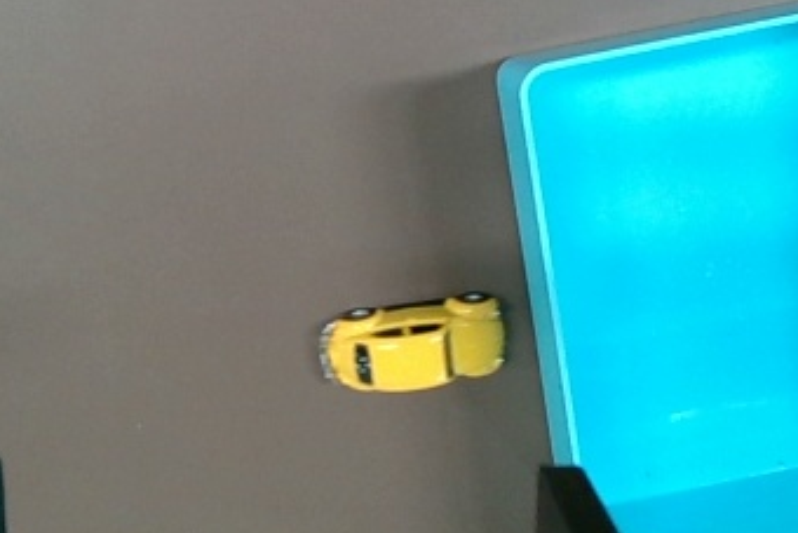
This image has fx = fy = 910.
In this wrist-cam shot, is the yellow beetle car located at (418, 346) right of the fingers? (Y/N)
Y
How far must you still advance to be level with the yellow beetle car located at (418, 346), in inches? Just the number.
14.0
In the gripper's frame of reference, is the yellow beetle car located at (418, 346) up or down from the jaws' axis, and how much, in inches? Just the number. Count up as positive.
-3.7
